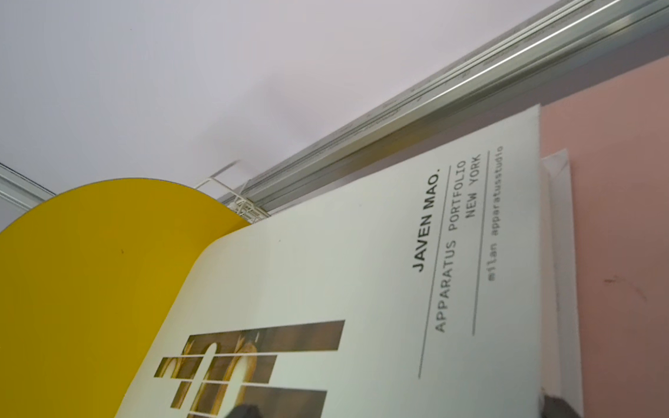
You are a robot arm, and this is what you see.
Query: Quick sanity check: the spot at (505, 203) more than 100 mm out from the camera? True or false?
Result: true
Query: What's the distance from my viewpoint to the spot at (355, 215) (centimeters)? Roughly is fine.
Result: Estimated at 19 cm.
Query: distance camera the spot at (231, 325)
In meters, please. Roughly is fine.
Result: I'd estimate 0.22 m.
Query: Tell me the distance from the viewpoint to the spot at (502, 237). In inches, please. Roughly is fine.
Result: It's about 5 in away.
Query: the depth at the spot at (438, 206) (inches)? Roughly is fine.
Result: About 6 in.
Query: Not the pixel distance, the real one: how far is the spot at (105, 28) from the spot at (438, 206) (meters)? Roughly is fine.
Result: It comes to 0.36 m.
